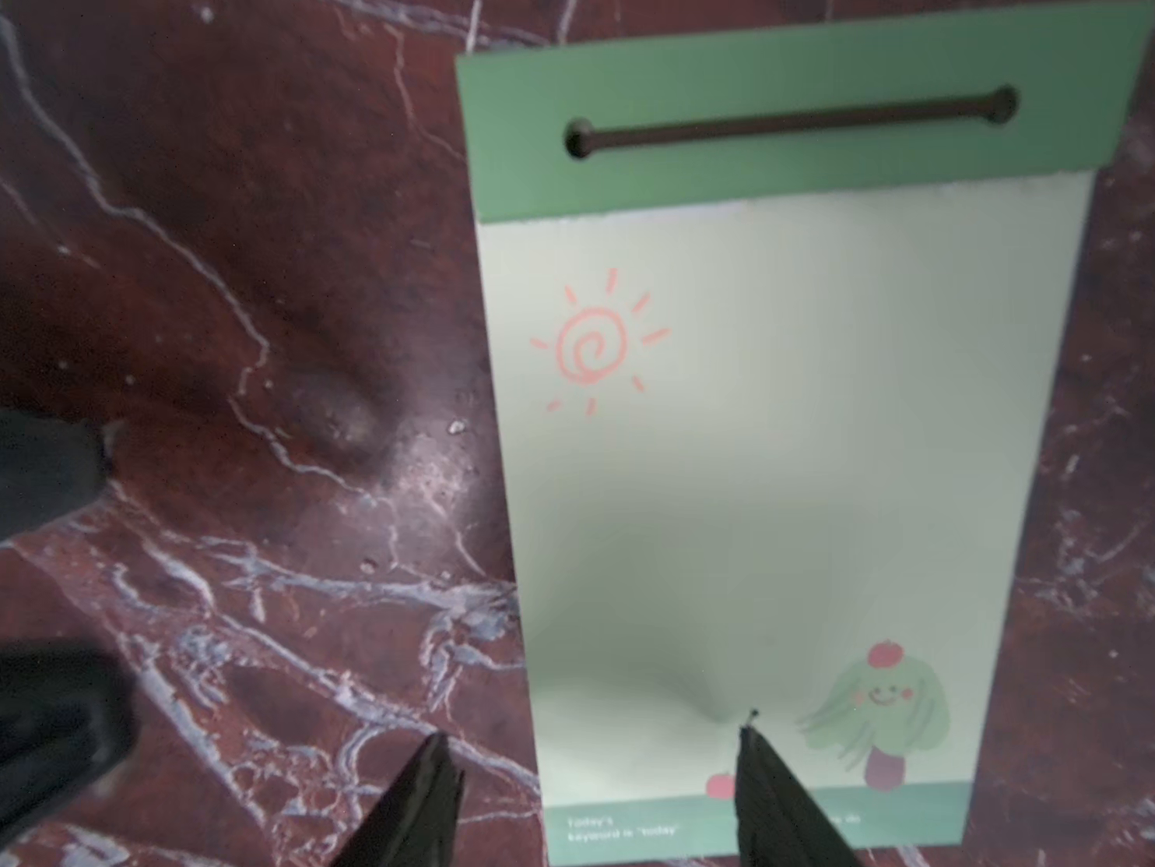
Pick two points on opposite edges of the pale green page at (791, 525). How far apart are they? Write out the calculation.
Physical size ≈ 9.1 cm
Edges: (513, 548), (1023, 507)
Apparent size = √((1023 − 513)² + (548 − 507)²) = 512 px
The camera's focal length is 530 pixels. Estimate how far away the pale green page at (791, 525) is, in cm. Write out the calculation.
Depth = focal length × physical size / apparent size = 530 × 9.1 / 512 = 9.4 cm
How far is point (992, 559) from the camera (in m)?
0.096
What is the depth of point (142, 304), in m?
0.095
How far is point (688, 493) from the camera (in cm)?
9.0
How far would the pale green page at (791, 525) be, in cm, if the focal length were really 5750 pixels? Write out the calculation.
Depth = focal length × physical size / apparent size = 5750 × 9.1 / 512 = 102.2 cm
